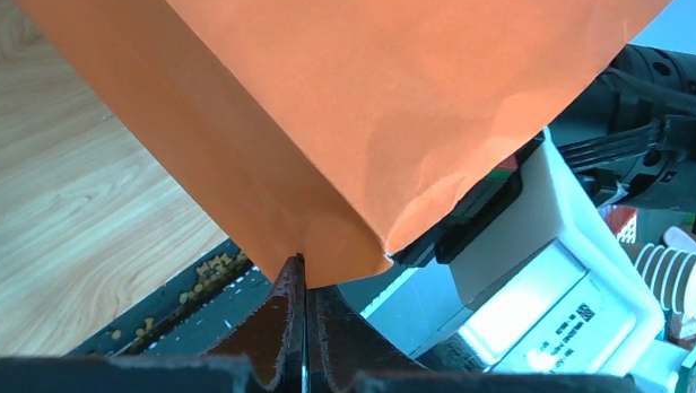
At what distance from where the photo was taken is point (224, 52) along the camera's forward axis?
10.7cm

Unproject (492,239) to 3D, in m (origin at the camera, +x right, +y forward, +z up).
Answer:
(0.039, 0.138, -0.012)

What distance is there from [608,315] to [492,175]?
43 mm

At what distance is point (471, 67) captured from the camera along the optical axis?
11.7 centimetres

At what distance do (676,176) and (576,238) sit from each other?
0.252 ft

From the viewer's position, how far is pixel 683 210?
0.182m

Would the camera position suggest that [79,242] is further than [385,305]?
No

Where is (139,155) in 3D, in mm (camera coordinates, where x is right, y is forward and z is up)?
(-133, 302, 26)

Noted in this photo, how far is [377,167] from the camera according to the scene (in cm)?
10.7

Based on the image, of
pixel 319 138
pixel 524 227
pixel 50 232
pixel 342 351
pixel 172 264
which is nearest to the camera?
pixel 342 351

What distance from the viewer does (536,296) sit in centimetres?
10.8

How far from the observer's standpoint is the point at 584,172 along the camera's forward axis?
16.6 cm

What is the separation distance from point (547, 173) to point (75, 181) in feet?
0.857

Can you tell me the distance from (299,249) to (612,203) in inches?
4.67

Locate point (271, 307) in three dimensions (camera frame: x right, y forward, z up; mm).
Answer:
(-16, 100, -23)

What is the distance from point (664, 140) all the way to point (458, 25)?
8.4 centimetres

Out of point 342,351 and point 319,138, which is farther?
point 319,138

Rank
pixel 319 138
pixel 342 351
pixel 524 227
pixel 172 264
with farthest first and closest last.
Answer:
pixel 172 264, pixel 524 227, pixel 319 138, pixel 342 351

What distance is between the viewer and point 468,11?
0.120 metres

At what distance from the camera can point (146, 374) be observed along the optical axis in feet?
0.104

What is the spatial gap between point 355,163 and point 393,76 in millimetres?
23

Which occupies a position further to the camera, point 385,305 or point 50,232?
point 385,305

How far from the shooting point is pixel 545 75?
12.1 cm
